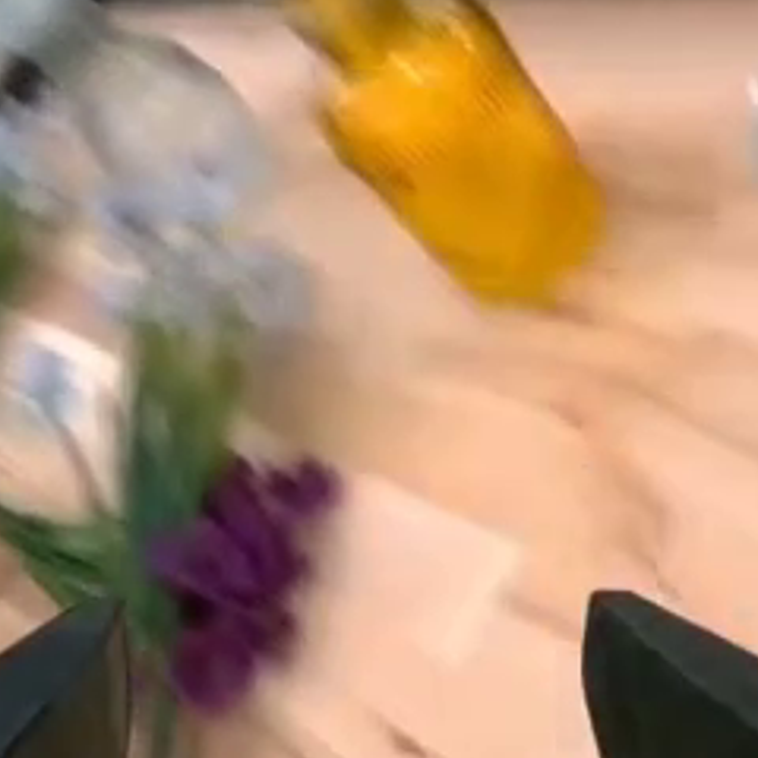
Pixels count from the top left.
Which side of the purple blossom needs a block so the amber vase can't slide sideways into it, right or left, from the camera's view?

right

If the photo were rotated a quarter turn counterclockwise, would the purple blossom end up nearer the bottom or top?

bottom

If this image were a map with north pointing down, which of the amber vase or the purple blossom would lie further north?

the purple blossom

